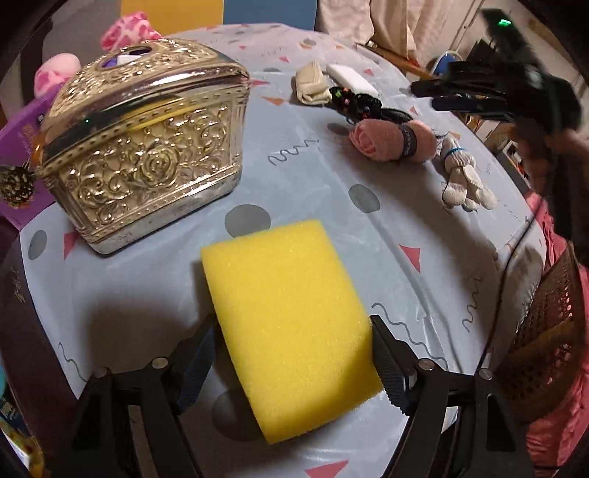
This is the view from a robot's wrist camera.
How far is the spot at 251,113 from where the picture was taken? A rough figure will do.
22 cm.
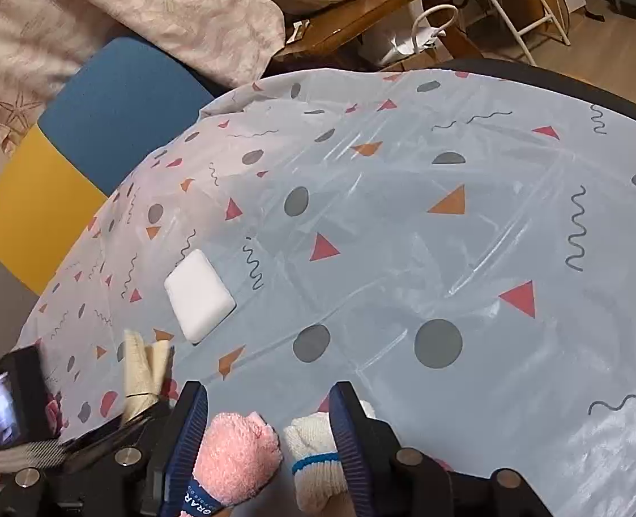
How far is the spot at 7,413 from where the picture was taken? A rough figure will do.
12 cm.
